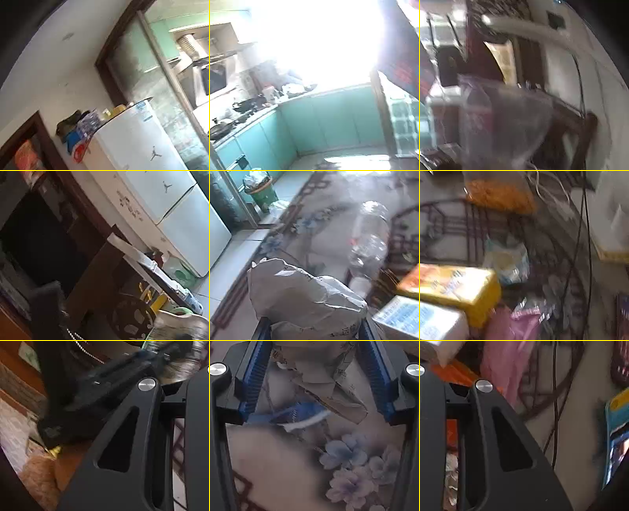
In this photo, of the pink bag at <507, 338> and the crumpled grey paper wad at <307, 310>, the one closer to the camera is the crumpled grey paper wad.
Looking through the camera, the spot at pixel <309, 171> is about 2.46 metres away.
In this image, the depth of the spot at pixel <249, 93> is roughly 2.60 metres.
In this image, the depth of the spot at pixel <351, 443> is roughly 0.23 metres.
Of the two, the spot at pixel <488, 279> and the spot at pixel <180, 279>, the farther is the spot at pixel <180, 279>.
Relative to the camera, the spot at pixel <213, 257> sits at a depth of 1.90 metres.
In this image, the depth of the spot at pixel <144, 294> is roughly 1.77 metres.
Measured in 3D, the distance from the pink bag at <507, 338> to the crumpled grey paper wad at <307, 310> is 0.21 metres.
